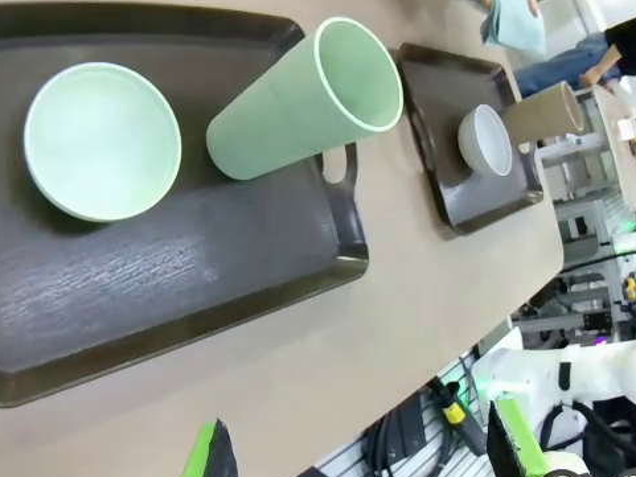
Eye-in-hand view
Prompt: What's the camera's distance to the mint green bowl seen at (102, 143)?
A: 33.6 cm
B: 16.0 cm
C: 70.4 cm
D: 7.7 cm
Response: A: 33.6 cm

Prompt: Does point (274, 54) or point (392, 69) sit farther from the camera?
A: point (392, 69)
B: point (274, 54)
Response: B: point (274, 54)

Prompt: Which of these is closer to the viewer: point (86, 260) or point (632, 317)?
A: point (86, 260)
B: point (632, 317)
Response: A: point (86, 260)

